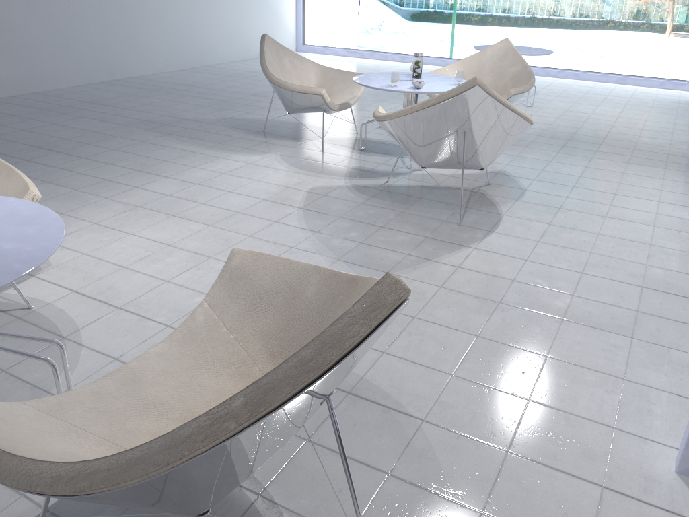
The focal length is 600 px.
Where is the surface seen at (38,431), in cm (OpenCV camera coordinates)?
(-58, 33, 114)

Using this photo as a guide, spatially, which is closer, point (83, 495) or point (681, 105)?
point (83, 495)

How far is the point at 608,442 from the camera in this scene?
1703 mm

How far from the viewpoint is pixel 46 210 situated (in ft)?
5.68

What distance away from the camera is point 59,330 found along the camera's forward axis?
2132 mm

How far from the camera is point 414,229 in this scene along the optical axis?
309 centimetres

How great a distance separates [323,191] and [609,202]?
1717 millimetres

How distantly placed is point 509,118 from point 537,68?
5.90 meters

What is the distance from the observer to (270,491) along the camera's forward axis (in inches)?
59.1

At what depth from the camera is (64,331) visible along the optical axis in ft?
6.98

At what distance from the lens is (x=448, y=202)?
3496 millimetres

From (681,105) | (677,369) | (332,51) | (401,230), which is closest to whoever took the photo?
(677,369)

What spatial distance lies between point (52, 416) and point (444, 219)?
2376mm

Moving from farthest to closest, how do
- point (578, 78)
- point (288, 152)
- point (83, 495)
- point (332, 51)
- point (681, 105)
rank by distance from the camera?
point (332, 51) > point (578, 78) > point (681, 105) > point (288, 152) > point (83, 495)

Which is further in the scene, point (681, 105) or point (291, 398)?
point (681, 105)

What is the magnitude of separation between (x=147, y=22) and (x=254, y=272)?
6563 mm

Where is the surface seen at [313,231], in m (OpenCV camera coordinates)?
(-0.16, -0.13, 3.03)

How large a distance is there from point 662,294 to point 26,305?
258cm

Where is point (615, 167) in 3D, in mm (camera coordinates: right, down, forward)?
(1952, -655, 4289)

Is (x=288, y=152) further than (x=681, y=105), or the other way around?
(x=681, y=105)

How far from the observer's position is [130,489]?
0.89 meters

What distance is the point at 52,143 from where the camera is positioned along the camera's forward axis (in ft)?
14.3

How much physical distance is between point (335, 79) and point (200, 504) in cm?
422
